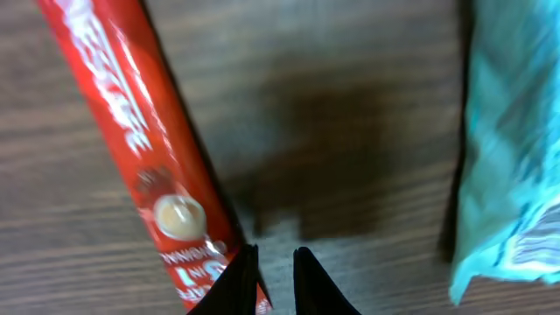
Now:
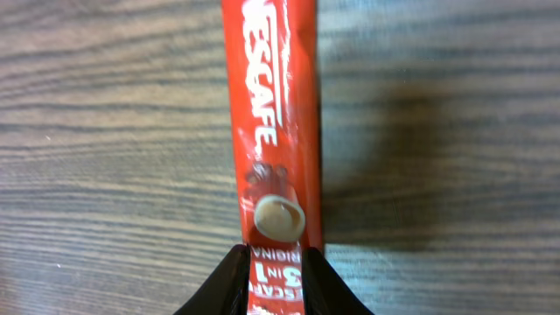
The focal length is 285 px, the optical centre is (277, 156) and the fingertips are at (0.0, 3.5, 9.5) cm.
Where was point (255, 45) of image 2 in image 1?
[92, 56]
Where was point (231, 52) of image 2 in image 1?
[73, 67]
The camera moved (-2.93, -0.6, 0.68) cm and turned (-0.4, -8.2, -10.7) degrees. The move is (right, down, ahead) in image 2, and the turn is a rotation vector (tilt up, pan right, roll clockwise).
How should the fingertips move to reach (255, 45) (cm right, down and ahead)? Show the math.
In image 1: (92, 56)
Lens distortion: small
Corrected for the turn = (92, 56) rotated by (0.4, 8.2, 10.7) degrees = (165, 34)
Shift in x = 165 − 255 = -90 px
Pixels from centre = 165 − 277 = -112 px
Depth = (focal length × move right − pixels from centre × move ahead) ÷ shift = (285 × (-2.93) − (-112) × 0.68) ÷ (-90) = (-835.05 − (-76.16)) ÷ (-90) = -758.89 ÷ (-90) = 8.4 cm
Right of the camera = (x − centre x) × depth ÷ focal length = (255 − 277) × 8.4 ÷ 285 = -0.6 cm
Down from the camera = (y − centre y) × depth ÷ focal length = (45 − 156) × 8.4 ÷ 285 = -3.3 cm
From the fingertips = (right, down, depth) − fingertips = (-0.6, -3.3, 8.4) − (0.0, 3.5, 9.5) = (-0.6, -6.8, -1.1) cm
Would the fingertips close on that exact spot? no
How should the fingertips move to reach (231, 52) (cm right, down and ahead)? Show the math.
In image 1: (73, 67)
Lens distortion: small
Corrected for the turn = (73, 67) rotated by (0.4, 8.2, 10.7) degrees = (147, 42)
Shift in x = 147 − 231 = -84 px
Pixels from centre = 147 − 277 = -130 px
Depth = (focal length × move right − pixels from centre × move ahead) ÷ shift = (285 × (-2.93) − (-130) × 0.68) ÷ (-84) = (-835.05 − (-88.4)) ÷ (-84) = -746.65 ÷ (-84) = 8.9 cm
Right of the camera = (x − centre x) × depth ÷ focal length = (231 − 277) × 8.9 ÷ 285 = -1.4 cm
Down from the camera = (y − centre y) × depth ÷ focal length = (52 − 156) × 8.9 ÷ 285 = -3.2 cm
From the fingertips = (right, down, depth) − fingertips = (-1.4, -3.2, 8.9) − (0.0, 3.5, 9.5) = (-1.4, -6.7, -0.6) cm
Would the fingertips close on that exact spot? no
